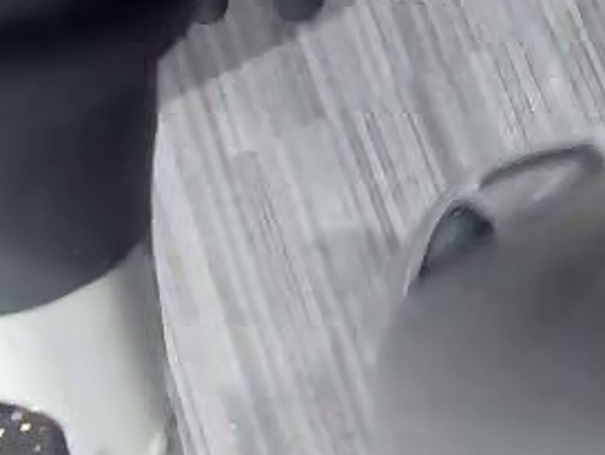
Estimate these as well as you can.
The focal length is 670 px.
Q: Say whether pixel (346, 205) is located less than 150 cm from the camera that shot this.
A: Yes
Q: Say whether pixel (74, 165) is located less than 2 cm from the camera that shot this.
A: No
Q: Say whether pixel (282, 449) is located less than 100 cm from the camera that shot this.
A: Yes
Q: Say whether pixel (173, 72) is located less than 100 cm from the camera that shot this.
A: Yes
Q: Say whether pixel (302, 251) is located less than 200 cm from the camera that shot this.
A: Yes
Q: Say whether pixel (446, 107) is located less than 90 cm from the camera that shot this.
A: Yes
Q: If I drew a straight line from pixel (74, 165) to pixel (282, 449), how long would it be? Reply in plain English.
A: The actual distance between pixel (74, 165) and pixel (282, 449) is close to 65.9 cm.
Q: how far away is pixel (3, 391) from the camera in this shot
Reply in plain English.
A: From where the picture was taken, pixel (3, 391) is about 6.2 cm away.
